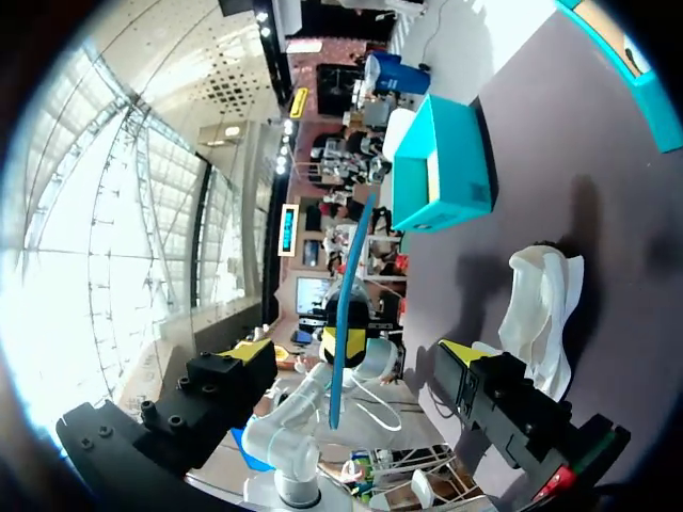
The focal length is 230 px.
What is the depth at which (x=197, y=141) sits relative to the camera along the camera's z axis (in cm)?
461.7

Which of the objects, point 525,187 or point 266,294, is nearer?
point 525,187

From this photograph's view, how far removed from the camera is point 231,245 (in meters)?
6.045

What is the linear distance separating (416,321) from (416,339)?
0.074 metres

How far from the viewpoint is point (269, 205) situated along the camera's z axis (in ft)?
22.922

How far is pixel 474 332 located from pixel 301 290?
706.8 cm

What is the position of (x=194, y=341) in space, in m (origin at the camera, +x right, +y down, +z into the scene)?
(-4.070, 1.999, 4.331)

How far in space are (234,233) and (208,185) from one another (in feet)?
5.553

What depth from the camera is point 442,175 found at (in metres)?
0.410

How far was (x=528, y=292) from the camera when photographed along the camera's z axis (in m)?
0.259

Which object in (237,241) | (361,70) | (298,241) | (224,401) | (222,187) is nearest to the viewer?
(224,401)

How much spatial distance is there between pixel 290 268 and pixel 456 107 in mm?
7328

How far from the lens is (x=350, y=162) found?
4540 mm

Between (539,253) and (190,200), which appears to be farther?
(190,200)

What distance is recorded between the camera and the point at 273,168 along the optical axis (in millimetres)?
6513

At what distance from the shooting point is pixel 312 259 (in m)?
7.272

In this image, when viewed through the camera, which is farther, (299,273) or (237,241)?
(299,273)

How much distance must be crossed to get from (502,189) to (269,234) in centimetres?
759.9

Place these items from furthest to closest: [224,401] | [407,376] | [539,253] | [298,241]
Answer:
[298,241], [407,376], [539,253], [224,401]

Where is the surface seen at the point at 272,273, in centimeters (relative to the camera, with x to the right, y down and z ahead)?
(-286.5, 38.0, 732.7)

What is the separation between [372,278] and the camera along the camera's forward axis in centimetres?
271.6

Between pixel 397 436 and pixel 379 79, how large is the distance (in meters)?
3.537

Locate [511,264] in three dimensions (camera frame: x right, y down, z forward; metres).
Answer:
(0.201, 0.002, 0.242)
